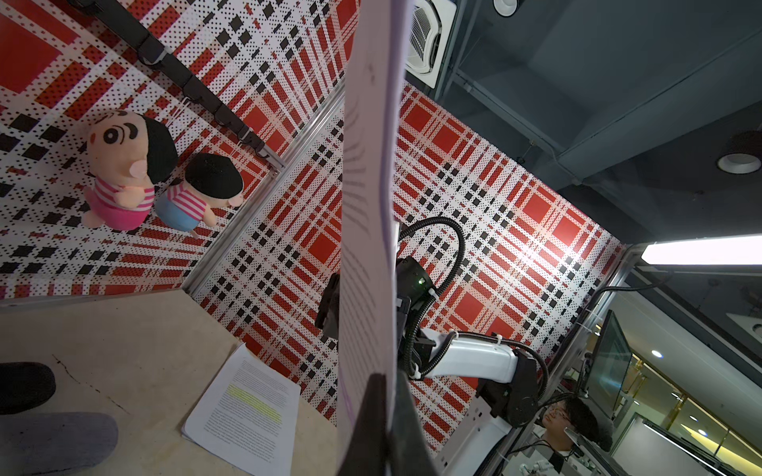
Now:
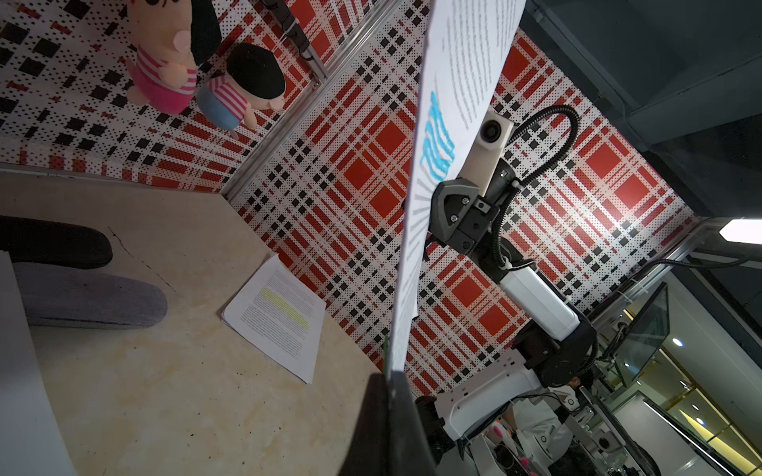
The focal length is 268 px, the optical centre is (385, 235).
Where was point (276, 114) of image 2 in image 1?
[236, 206]
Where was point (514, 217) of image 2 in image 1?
[472, 268]
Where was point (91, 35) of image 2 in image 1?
[48, 171]
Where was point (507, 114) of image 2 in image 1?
[449, 180]
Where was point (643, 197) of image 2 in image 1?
[577, 234]
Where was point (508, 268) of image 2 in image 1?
moved
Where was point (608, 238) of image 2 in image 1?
[557, 275]
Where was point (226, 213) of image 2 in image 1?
[187, 310]
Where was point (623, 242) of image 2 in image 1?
[570, 276]
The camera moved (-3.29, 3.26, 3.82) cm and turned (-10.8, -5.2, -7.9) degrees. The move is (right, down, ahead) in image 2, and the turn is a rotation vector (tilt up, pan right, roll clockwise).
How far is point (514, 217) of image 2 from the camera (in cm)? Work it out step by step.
Match in image 1: (472, 268)
Lens distortion: small
With the camera's turn undone = (472, 268) rotated by (10.8, 5.2, 7.9) degrees = (497, 231)
Disparity in x = 497 - 514 = -17 px
Pixels from centre = 497 - 385 = 112 px
Depth = (focal length * move right - pixels from centre * move ahead) / disparity = (268 * (-3.29) - 112 * 3.82) / (-17) = (-881.72 - 427.84) / (-17) = -1309.56 / (-17) = 77.0 cm
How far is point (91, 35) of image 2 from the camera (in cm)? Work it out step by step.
Match in image 1: (48, 171)
Lens distortion: small, but non-square pixels can throw off triangulation
Depth by eye: about 38.5 cm
